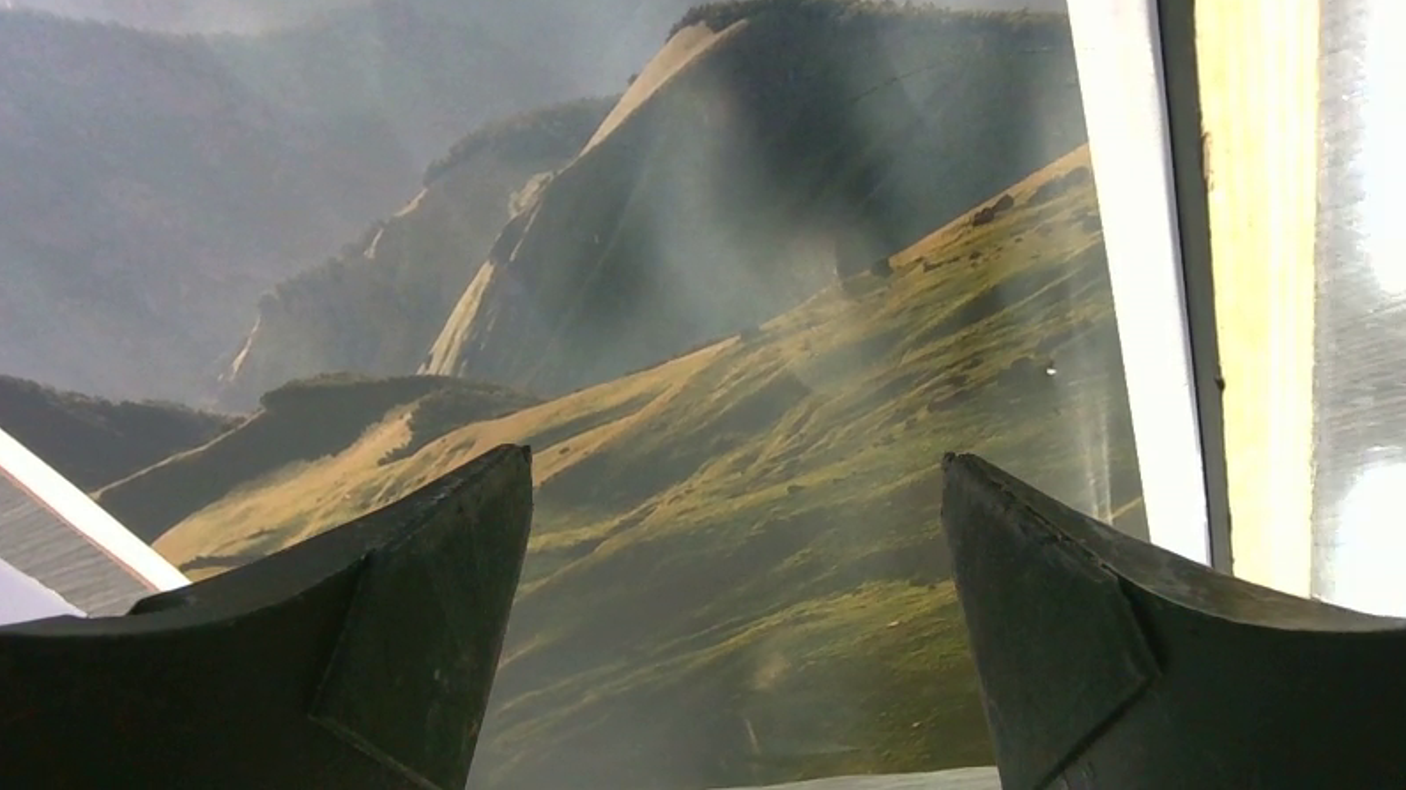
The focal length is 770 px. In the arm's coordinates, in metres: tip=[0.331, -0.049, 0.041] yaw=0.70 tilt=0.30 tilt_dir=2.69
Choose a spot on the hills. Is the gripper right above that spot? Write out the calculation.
Hills: pixel (741, 349)
Where the gripper would land: (750, 388)
Error right in the picture ≈ -0.002 m
Error up in the picture ≈ 0.011 m
Picture right, in the arm's axes = (cos(yaw), sin(yaw)) = (cos(0.70), sin(0.70)) = (0.765, 0.644)
Picture up, in the arm's axes = (-sin(yaw), cos(yaw)) = (-0.644, 0.765)
Move = error right * picture right + error up * picture up = -0.002 * (0.765, 0.644) + 0.011 * (-0.644, 0.765) = (-0.009, 0.007) m
New position = tip + move = (0.331, -0.049) + (-0.009, 0.007) = (0.322, -0.042) m
Distance to move = sqrt((-0.009)^2 + 0.007^2) = 0.011 m
Lined up (within 0.02 m)? 0.011 < 0.02, so yes
